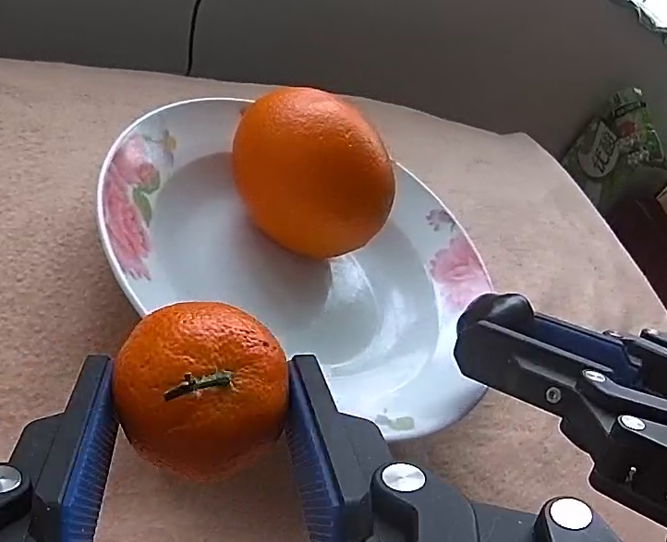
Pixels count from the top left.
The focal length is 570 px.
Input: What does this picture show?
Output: A robot gripper holds a small orange citrus fruit with a green stem beside a floral plate that has another orange fruit on it.
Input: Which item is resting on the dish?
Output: A smooth orange fruit
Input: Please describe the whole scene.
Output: A white plate with pink flowers sits on a pinkish-beige surface with a smooth orange fruit on it. In front, black gripper jaws with blue inner pads hold a smaller orange fruit with a green stem, and part of another black gripper reaches in from the right. A grey surface and a green package are visible in the background.
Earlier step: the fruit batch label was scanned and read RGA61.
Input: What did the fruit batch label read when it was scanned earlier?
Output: RGA61
Input: How far off is the flowered white plate at pixel 380,342 from whoever took this picture? (in m) Reply in plain English.
Output: Looking through the camera, the flowered white plate at pixel 380,342 is about 0.242 m away.
Input: Of the surface at 186,341 and the large orange at pixel 312,171, which lies nearer to the camera? Reply in plain English.
Output: Out of the surface at 186,341 and the large orange at pixel 312,171, closest to the camera is the surface at 186,341.
Input: How long would a straight line from the surface at 108,87 to the surface at 560,268 be? (in m) Reply in plain English.
Output: Taking depth into account, the surface at 108,87 and the surface at 560,268 are 0.319 m apart.
Input: dist the flowered white plate at pixel 380,342 to the large orange at pixel 312,171? (in m) Reply in plain English.
Output: In the real scene, the flowered white plate at pixel 380,342 and the large orange at pixel 312,171 are separated by 0.078 m, point to point.
